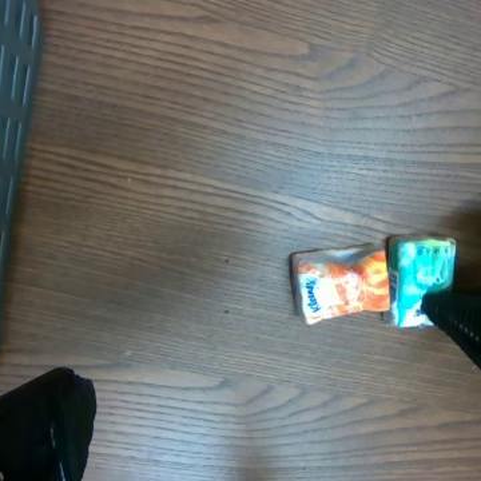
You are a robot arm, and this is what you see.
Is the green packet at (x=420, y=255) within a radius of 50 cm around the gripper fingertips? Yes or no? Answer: yes
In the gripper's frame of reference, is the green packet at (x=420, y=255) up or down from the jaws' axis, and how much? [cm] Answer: 9 cm down
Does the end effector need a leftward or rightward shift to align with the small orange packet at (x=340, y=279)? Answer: right
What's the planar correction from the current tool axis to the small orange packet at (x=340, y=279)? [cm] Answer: 4 cm to the right, then 10 cm down
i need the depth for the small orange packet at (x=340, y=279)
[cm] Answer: around 34 cm
